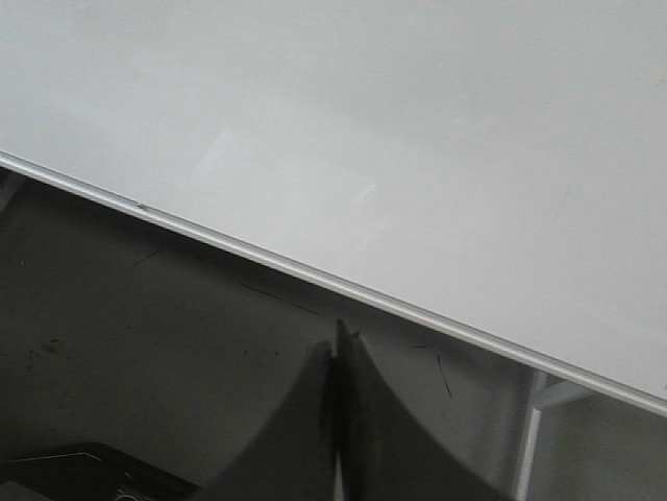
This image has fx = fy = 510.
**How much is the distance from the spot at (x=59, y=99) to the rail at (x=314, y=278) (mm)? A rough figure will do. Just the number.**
278

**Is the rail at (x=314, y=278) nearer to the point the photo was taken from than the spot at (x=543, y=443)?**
yes

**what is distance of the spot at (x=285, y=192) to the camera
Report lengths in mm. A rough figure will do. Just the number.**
450

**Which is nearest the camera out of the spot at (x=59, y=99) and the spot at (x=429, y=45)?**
spot at (x=429, y=45)

